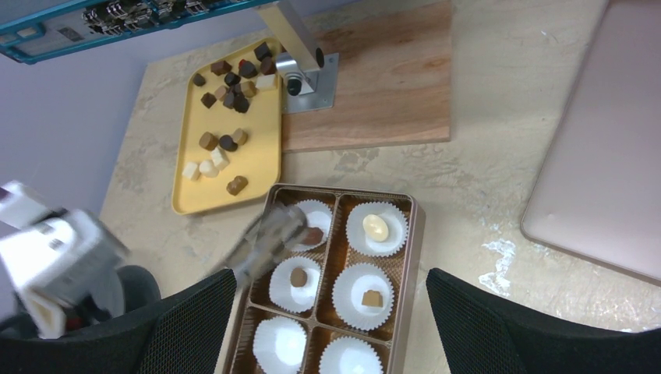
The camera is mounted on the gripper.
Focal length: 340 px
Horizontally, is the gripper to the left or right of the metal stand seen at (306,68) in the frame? Right.
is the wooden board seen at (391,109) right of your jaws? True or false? True.
